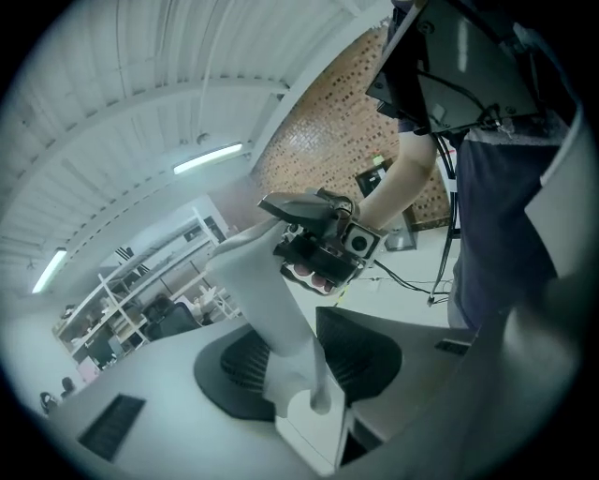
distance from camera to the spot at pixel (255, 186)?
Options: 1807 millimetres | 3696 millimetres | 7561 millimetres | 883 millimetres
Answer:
3696 millimetres
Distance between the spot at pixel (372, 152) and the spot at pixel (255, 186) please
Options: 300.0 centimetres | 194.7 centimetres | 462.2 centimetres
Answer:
300.0 centimetres
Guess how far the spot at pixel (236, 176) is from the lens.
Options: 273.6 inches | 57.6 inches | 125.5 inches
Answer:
125.5 inches
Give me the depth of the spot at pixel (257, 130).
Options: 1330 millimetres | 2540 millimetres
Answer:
2540 millimetres
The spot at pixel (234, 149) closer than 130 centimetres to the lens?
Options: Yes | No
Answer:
No
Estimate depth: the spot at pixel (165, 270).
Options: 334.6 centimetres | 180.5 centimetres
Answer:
180.5 centimetres
